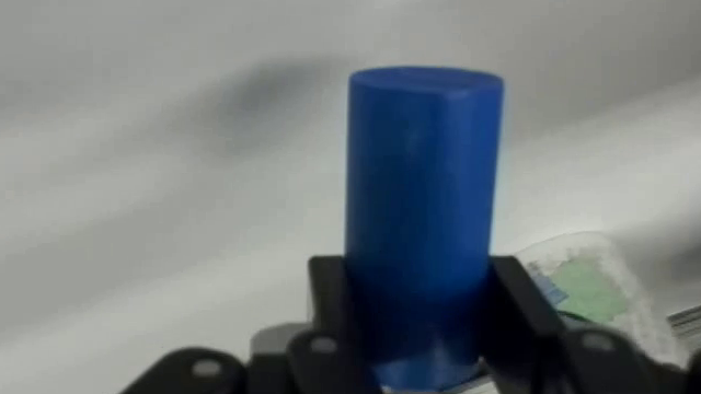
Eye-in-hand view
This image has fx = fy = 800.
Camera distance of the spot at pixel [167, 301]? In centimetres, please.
27.1 cm

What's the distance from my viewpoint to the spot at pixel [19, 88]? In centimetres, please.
16.6 cm

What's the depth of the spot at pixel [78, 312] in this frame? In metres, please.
0.258 m

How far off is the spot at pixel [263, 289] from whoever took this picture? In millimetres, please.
285 mm

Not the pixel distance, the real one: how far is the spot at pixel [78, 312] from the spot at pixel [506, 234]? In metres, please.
0.157 m

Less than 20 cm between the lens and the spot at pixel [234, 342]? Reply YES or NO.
NO

